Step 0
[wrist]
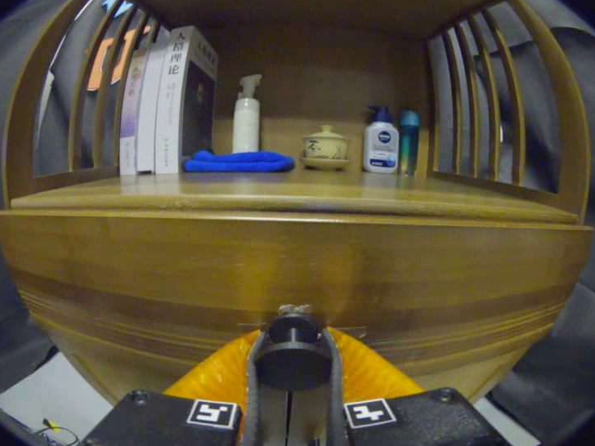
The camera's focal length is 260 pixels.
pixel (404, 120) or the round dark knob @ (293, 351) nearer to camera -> round dark knob @ (293, 351)
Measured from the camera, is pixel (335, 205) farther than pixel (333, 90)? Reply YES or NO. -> NO
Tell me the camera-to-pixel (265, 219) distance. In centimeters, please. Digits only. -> 12.1
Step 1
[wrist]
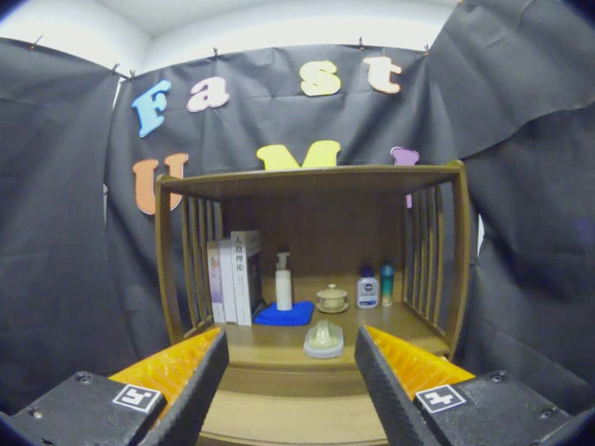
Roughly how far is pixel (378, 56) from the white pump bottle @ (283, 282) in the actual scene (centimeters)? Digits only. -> 138.2
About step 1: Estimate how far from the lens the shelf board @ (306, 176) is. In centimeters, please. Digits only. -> 43.5
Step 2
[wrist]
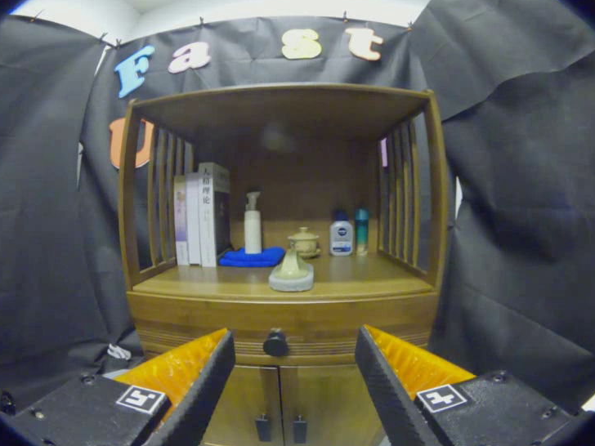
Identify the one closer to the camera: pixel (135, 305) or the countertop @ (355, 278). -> pixel (135, 305)
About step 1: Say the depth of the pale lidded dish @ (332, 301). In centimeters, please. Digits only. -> 66.2
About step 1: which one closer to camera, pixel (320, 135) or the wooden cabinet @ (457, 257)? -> wooden cabinet @ (457, 257)
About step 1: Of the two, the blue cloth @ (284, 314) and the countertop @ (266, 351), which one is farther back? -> blue cloth
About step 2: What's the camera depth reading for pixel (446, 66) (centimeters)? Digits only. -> 79.7
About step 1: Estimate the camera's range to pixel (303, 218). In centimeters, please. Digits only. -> 74.5
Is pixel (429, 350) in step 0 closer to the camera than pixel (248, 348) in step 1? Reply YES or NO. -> YES
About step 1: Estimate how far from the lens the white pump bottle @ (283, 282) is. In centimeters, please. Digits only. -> 70.8
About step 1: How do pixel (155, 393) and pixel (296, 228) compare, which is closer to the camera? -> pixel (155, 393)
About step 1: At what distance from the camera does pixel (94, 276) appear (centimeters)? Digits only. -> 90.9
